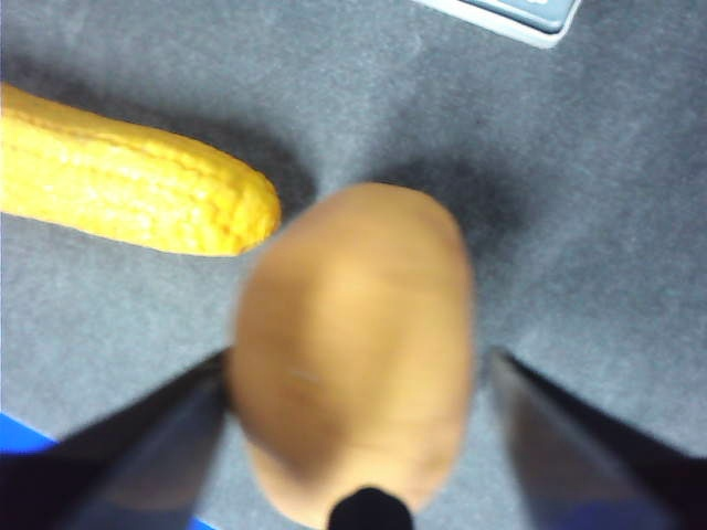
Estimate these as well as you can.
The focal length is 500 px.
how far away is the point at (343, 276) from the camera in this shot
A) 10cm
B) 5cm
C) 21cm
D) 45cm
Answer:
A) 10cm
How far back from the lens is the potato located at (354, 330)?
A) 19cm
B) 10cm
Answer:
B) 10cm
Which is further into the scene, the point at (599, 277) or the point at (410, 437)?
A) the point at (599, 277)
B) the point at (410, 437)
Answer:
A) the point at (599, 277)
